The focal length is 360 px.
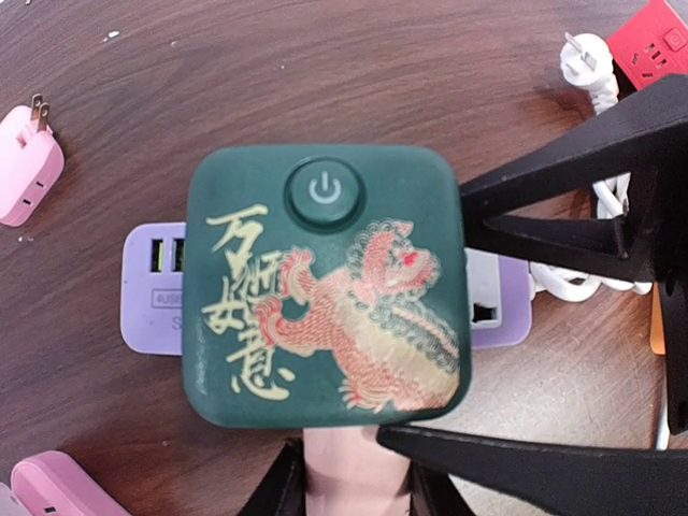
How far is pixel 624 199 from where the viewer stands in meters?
0.163

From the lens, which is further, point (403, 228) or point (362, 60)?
point (362, 60)

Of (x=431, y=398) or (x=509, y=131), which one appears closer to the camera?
(x=431, y=398)

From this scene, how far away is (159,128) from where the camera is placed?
0.160 meters

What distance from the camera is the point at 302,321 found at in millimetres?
62

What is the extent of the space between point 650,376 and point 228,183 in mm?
243

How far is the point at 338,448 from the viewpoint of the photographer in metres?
0.073

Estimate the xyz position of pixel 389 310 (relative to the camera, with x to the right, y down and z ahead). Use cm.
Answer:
(0.7, 0.7, 6.4)

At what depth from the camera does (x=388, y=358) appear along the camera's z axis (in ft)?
0.205

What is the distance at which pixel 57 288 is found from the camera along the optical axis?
0.469 ft

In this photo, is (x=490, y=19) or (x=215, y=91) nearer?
(x=215, y=91)

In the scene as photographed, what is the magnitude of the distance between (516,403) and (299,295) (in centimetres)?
14.1

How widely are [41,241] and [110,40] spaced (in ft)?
0.446

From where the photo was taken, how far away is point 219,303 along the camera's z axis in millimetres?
61

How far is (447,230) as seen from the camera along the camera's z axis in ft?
0.223

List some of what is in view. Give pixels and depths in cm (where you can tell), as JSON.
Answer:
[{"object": "dark green cube plug", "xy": [321, 285], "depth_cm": 6.3}, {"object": "white plug", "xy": [586, 59], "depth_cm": 15.5}, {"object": "red socket", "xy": [650, 49]}, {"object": "purple socket strip", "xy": [149, 296]}]

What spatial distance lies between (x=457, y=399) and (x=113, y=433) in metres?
0.163

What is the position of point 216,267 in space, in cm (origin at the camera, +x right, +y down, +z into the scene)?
(-2.5, 0.0, 6.3)
